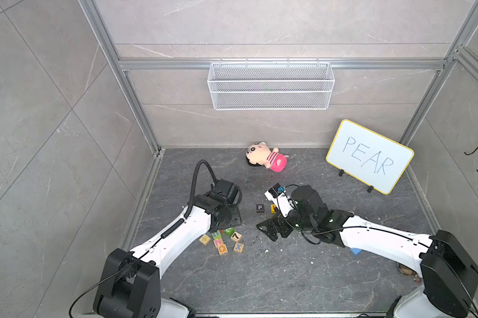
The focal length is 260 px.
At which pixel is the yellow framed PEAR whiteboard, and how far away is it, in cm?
(381, 163), 101.9 cm
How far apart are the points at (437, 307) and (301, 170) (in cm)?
73.2
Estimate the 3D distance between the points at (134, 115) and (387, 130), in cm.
112.1
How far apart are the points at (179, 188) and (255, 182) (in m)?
0.317
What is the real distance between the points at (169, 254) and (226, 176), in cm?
66.8
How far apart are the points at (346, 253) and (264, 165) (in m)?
0.472
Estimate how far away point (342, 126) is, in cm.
107.5
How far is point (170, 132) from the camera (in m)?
1.213
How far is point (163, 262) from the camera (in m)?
0.461
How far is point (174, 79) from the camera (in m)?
0.997
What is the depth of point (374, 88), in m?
1.038
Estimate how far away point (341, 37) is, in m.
0.879
